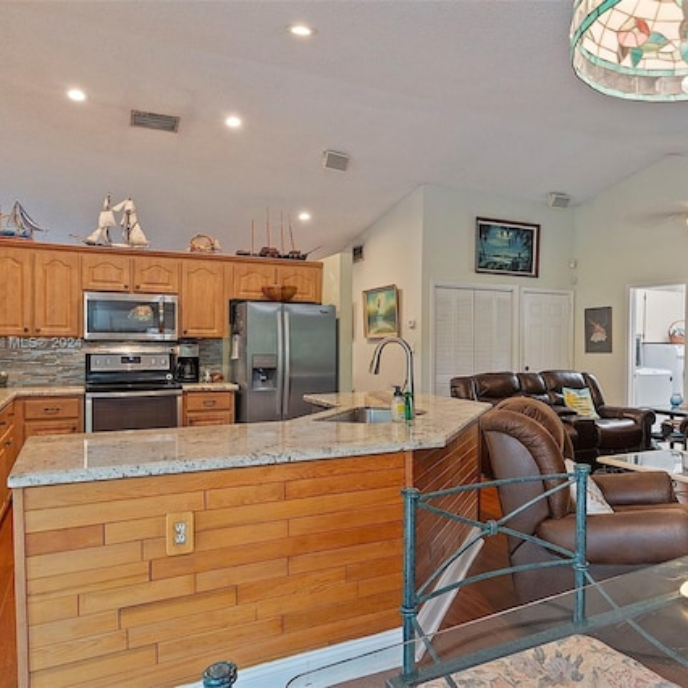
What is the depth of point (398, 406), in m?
2.87
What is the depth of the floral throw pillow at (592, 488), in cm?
259.0
